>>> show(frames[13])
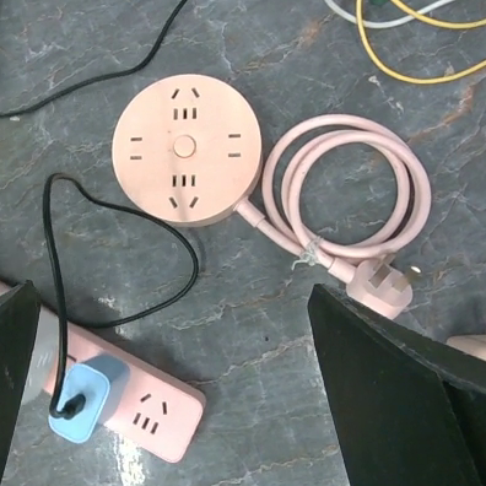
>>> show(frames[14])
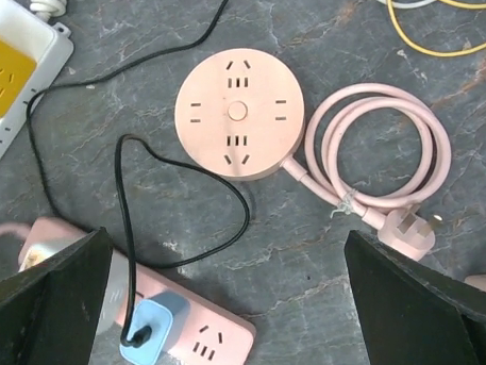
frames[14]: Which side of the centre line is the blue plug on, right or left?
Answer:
left
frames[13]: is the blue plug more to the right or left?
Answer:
left
